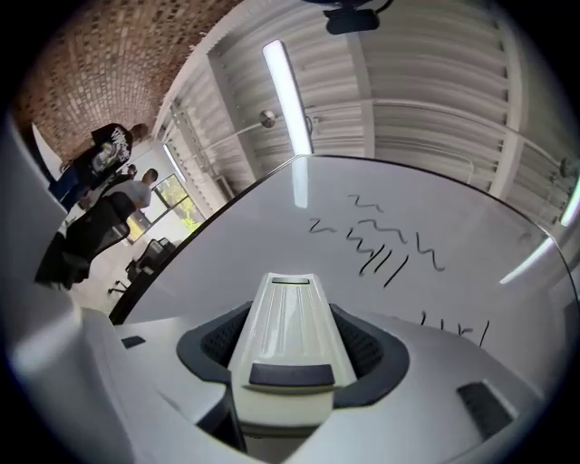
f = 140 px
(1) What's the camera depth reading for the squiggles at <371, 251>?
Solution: 148mm.
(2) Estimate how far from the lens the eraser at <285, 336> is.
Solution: 66mm.
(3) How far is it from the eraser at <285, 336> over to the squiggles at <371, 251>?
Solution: 133mm.
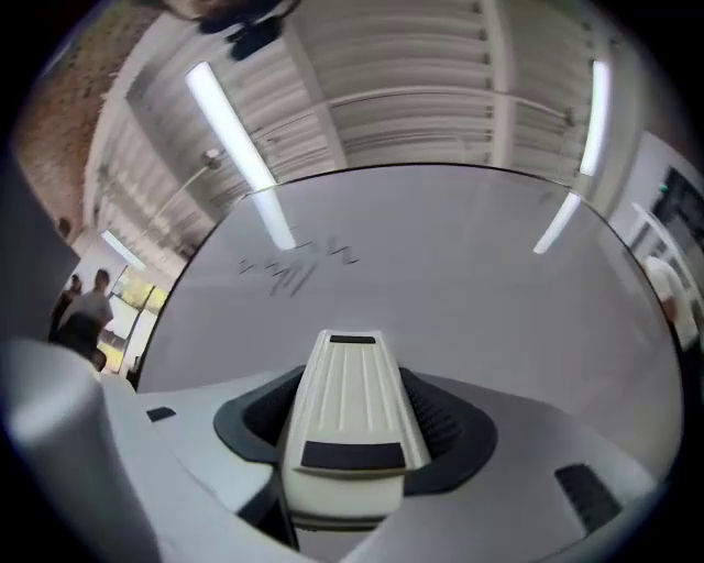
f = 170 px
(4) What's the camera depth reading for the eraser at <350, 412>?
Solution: 64mm.
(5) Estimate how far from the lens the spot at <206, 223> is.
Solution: 1494mm.
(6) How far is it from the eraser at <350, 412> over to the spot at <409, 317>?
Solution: 95mm.
